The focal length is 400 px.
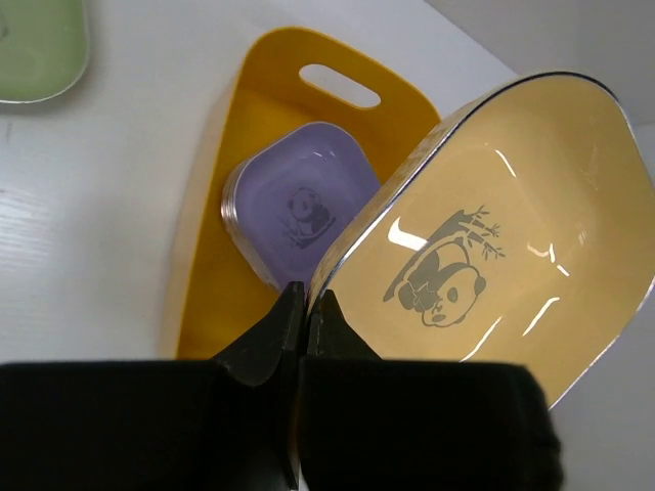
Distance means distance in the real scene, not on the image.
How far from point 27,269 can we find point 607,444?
31.69 inches

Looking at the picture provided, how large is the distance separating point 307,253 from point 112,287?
170 mm

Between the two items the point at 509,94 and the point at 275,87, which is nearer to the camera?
the point at 509,94

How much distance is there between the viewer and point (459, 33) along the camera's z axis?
54.4cm

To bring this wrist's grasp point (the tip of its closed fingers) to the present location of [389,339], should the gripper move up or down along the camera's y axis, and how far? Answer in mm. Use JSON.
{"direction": "down", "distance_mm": 24}

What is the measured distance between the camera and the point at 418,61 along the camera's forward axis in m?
0.504

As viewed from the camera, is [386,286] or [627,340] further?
[627,340]

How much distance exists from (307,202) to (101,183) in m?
0.175

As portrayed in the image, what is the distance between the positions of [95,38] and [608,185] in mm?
365

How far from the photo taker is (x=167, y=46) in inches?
13.48

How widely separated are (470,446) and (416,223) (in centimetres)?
14.9

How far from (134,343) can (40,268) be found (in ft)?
0.301

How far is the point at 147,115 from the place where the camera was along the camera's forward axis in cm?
33.6

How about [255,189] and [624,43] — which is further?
[624,43]

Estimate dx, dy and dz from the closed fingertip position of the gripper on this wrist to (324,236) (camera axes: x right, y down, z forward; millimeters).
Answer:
(4, -29, 248)

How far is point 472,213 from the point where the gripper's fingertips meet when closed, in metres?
0.088

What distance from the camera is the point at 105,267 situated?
12.64 inches

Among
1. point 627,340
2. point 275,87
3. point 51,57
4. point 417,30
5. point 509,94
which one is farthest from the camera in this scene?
point 627,340

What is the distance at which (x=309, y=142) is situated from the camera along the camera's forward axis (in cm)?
36.3

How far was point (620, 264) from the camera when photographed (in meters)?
0.194

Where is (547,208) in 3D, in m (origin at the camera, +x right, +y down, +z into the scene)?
(0.109, -0.020, 0.197)

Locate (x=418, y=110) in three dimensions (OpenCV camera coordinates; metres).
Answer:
(0.082, -0.125, 0.361)

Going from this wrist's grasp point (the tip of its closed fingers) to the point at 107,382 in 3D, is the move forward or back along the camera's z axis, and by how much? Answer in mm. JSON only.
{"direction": "back", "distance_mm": 116}

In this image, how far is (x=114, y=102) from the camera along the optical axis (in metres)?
0.322

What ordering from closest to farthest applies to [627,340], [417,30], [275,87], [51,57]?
[51,57]
[275,87]
[417,30]
[627,340]

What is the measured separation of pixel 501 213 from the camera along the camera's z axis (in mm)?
192

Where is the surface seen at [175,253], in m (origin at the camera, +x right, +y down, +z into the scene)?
(-0.132, 0.003, 0.348)
